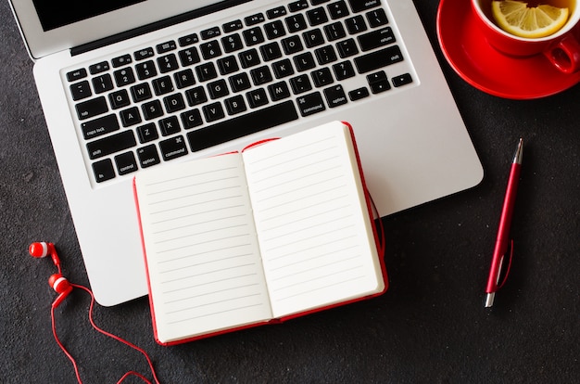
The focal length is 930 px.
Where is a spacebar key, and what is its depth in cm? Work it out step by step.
Pixel: (242, 126)
Edges: (189, 143), (296, 109)
Size in the image = √((296 - 189)² + (143 - 109)²) = 112 px
Physical size ≈ 9.3 cm
Distance = focal length × physical size / size in the image = 930 × 9.3 / 112 = 77.2 cm
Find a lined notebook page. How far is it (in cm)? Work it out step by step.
Pixel: (312, 221)
Edges: (297, 134), (325, 304)
Size in the image = √((325 - 297)² + (304 - 134)²) = 172 px
Physical size ≈ 13.3 cm
Distance = focal length × physical size / size in the image = 930 × 13.3 / 172 = 71.9 cm
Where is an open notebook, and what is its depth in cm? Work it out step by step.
Pixel: (258, 235)
Edges: (147, 270), (368, 198)
Size in the image = √((368 - 147)² + (270 - 198)²) = 232 px
Physical size ≈ 18.0 cm
Distance = focal length × physical size / size in the image = 930 × 18.0 / 232 = 72.2 cm
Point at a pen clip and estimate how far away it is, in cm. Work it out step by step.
Pixel: (509, 266)
Edges: (498, 288), (512, 239)
Size in the image = √((512 - 498)² + (288 - 239)²) = 51 px
Physical size ≈ 4.2 cm
Distance = focal length × physical size / size in the image = 930 × 4.2 / 51 = 76.6 cm
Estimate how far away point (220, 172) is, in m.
0.735
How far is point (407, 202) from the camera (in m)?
0.762
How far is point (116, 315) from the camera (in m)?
0.778
